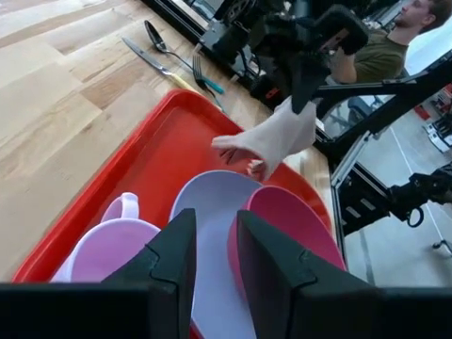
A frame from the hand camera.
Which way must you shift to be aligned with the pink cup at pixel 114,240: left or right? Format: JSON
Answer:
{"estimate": "left"}
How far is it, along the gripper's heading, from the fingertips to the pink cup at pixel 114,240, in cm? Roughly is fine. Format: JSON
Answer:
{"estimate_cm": 9}
